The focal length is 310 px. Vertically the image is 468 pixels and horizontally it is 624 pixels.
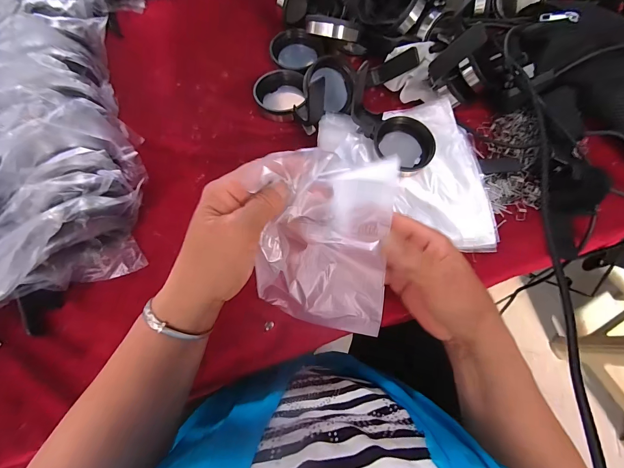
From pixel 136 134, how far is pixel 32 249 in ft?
0.613

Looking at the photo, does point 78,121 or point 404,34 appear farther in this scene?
point 404,34

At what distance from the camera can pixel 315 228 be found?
0.810 feet

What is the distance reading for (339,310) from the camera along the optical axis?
23.6 cm

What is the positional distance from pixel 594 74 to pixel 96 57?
615mm

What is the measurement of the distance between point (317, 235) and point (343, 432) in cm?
14.9

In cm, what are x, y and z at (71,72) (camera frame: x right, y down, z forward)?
(-26.1, -17.6, 35.0)

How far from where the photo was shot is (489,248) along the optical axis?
1.127 feet

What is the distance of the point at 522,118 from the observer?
1.263ft

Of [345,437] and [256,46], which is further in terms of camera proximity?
[256,46]

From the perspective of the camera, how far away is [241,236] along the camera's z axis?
0.219 meters

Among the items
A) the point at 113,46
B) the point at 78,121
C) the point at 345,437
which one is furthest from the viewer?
the point at 113,46

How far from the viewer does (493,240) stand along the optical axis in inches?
13.59

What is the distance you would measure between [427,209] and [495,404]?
197mm

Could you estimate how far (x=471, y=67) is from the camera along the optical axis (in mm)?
369

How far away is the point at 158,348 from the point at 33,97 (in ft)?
0.948

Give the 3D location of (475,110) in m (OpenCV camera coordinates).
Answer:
(0.216, -0.163, 0.403)

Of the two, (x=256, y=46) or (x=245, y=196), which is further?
(x=256, y=46)

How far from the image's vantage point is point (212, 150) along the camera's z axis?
39.7 centimetres

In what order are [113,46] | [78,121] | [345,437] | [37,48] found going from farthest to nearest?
[113,46], [37,48], [78,121], [345,437]

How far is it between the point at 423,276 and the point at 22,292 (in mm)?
351

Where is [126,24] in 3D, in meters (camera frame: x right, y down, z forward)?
(-0.265, -0.302, 0.458)

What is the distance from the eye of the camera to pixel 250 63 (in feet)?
1.442
